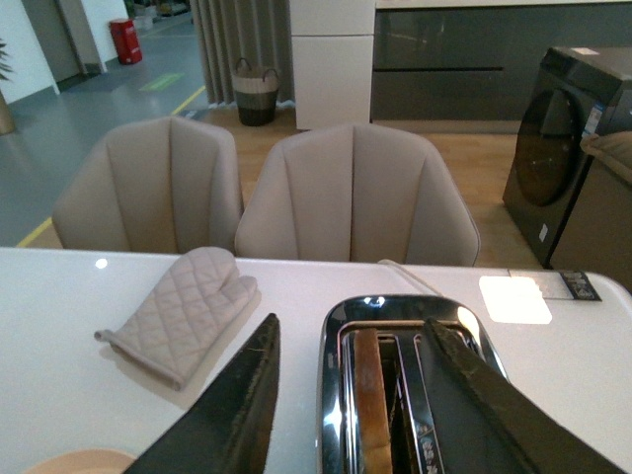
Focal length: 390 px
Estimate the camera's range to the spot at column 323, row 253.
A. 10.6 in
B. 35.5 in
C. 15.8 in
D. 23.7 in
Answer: B. 35.5 in
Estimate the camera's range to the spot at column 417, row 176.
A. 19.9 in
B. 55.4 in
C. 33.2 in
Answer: C. 33.2 in
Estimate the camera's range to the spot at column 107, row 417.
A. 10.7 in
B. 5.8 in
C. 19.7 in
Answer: C. 19.7 in
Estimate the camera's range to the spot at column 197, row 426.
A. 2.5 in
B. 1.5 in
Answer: A. 2.5 in
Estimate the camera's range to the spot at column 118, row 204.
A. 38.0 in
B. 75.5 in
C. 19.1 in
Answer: A. 38.0 in
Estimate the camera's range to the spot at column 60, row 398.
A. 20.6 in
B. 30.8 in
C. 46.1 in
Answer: A. 20.6 in
